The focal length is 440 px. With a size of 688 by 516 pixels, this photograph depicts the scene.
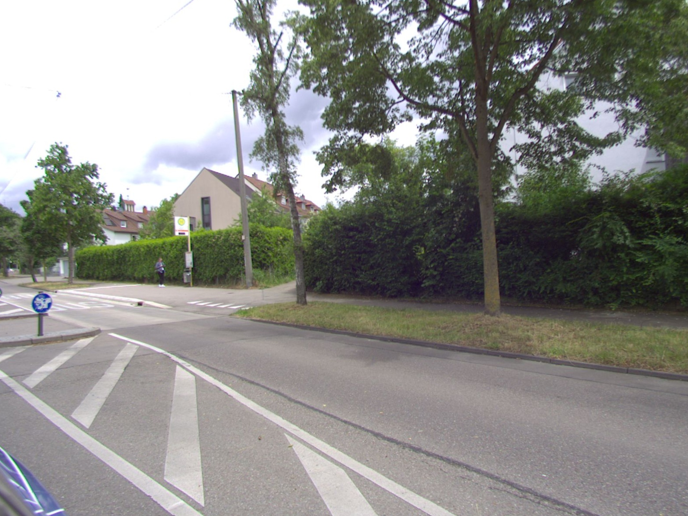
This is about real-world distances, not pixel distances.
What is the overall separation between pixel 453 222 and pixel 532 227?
2.49 meters

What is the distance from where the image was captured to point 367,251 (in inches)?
584

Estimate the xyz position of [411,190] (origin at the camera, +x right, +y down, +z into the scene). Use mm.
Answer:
(2421, -2323, 15426)

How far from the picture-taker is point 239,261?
2192 cm

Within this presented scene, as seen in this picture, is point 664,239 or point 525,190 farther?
point 525,190

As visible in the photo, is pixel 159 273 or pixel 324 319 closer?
pixel 324 319

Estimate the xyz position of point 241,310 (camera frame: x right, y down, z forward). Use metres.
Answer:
(-3.65, 1.85, 15.87)

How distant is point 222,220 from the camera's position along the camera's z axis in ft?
168

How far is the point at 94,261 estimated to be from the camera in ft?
132

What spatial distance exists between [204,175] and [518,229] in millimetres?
46264

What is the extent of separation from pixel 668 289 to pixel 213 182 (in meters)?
48.9

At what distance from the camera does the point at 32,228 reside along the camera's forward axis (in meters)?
37.7

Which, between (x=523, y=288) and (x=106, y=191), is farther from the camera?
(x=106, y=191)

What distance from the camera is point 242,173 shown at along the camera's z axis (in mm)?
20936

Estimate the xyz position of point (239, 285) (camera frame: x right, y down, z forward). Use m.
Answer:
(-5.24, 1.32, 22.17)

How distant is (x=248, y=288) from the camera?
20586mm

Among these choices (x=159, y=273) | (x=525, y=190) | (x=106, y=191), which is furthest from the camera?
(x=106, y=191)

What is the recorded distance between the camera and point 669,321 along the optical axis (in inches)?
346

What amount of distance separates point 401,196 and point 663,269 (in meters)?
7.20

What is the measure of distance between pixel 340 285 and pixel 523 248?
269 inches

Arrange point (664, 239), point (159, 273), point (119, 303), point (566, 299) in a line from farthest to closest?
1. point (159, 273)
2. point (119, 303)
3. point (566, 299)
4. point (664, 239)

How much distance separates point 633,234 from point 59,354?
12701 millimetres

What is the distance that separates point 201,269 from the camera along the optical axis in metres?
24.8
